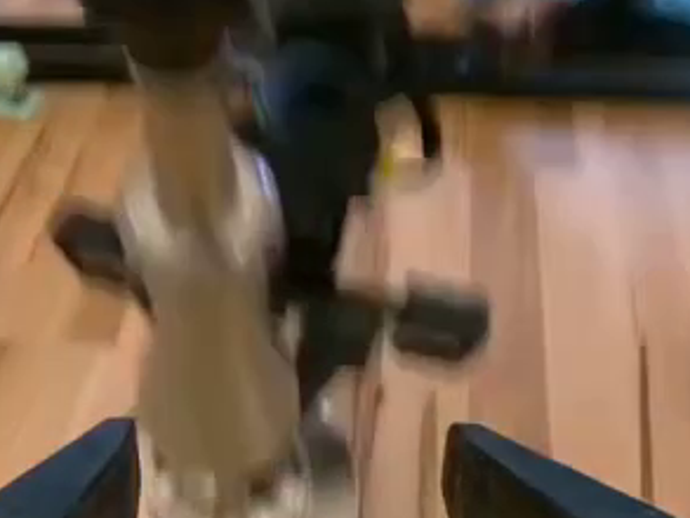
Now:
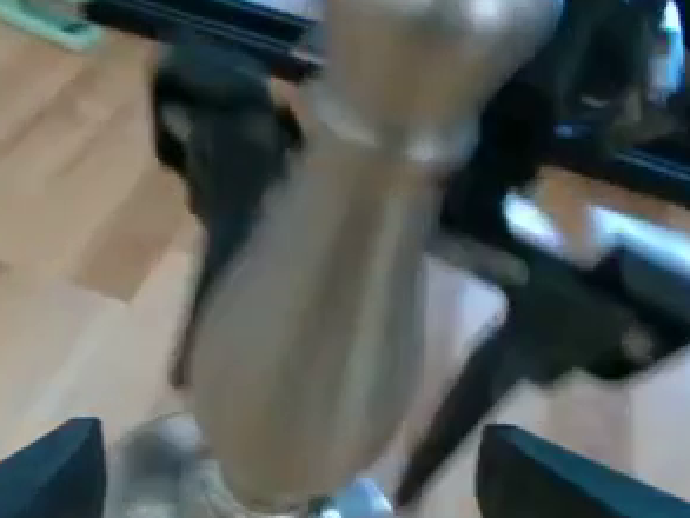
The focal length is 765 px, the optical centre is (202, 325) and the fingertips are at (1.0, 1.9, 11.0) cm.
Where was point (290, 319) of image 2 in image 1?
[191, 382]
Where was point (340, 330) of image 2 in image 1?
[227, 380]
